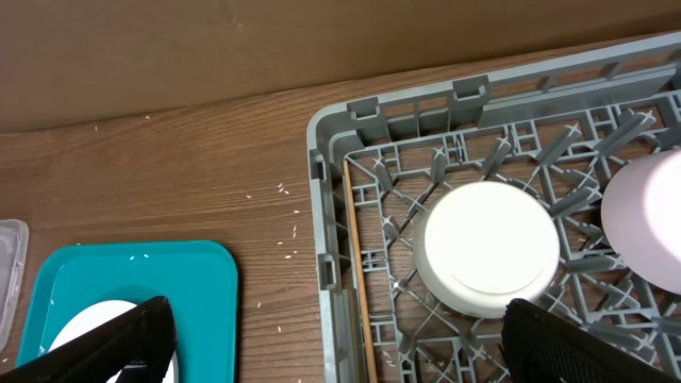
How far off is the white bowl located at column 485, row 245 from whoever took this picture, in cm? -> Estimated at 26.4 cm.
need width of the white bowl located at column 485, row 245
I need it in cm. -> It measures about 10.0 cm.
